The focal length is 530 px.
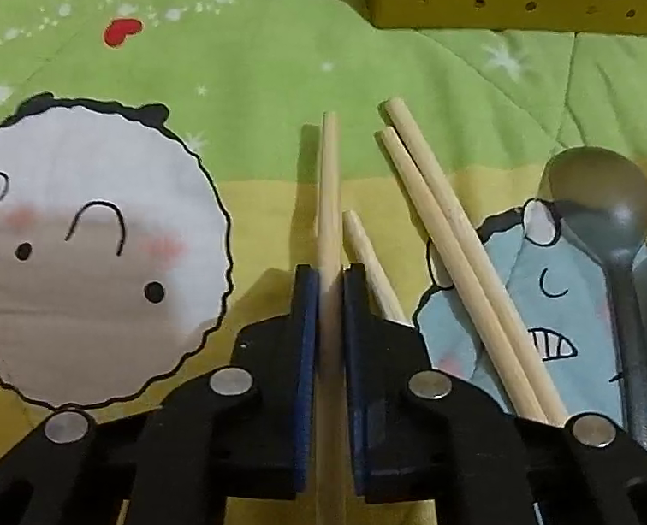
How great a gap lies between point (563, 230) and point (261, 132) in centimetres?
9.4

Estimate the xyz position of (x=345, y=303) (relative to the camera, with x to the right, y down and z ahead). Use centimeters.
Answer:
(0.5, 0.9, 11.3)

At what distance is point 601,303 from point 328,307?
0.258 feet

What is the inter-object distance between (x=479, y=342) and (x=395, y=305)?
0.94 inches

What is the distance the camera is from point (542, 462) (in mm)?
71

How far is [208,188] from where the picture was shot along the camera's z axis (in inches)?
5.67

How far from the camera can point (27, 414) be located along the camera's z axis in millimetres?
114

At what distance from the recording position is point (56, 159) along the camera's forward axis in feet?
0.47

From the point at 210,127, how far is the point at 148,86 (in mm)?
28

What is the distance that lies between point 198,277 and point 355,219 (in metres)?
0.04

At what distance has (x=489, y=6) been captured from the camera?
0.17 metres

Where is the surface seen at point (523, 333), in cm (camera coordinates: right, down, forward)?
(5.0, 2.0, 12.8)

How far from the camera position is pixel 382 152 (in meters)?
0.15

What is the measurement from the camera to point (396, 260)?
14.0 centimetres

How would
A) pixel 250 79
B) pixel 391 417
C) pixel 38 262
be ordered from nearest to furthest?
pixel 391 417 → pixel 38 262 → pixel 250 79

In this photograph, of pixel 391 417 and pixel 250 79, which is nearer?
pixel 391 417

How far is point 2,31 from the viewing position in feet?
0.53

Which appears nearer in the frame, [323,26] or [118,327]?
[118,327]

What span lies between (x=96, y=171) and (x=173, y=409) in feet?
0.31

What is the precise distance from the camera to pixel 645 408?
0.12m

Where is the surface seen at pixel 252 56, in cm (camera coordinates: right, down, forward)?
(-2.4, -6.8, 16.4)

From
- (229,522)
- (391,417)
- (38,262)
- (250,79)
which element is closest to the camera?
(391,417)
